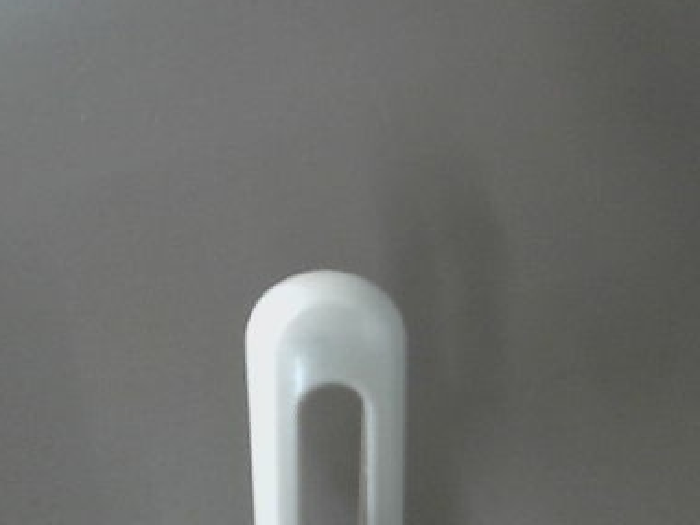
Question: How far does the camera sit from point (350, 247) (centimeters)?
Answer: Maybe 21.7 centimeters.

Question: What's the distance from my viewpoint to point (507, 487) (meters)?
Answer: Estimated at 0.206 meters.

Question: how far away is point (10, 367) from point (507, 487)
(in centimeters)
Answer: Roughly 13.1 centimeters.

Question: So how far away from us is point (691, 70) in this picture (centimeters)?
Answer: It's roughly 21.5 centimeters from the lens.

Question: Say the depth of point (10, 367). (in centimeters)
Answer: The camera is 22.0 centimeters from point (10, 367).

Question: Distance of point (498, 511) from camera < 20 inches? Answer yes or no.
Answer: Yes

